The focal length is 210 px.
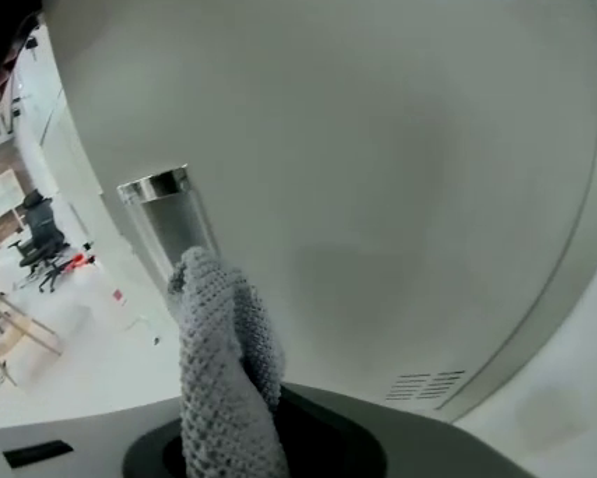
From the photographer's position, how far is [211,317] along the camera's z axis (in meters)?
0.06

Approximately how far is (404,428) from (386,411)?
11 mm

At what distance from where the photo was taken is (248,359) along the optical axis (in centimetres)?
7.5

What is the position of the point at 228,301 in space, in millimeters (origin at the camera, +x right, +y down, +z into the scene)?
(-25, 22, 69)

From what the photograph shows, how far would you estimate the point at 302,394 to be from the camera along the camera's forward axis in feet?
0.25

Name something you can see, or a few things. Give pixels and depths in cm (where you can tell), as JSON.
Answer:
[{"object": "grey knobbly cloth", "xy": [227, 389], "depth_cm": 5.1}, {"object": "white door panel", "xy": [408, 125]}]

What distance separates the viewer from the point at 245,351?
7.5cm

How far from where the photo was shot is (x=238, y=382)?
0.181ft

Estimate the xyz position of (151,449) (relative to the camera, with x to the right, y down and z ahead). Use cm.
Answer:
(-4.2, 6.0, 3.4)

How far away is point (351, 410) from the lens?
2.55 inches

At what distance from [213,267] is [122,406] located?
2.408 ft

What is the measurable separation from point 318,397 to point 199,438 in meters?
0.05

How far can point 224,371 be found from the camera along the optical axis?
0.05m

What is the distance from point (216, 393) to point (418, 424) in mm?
72

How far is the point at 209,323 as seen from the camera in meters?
0.06
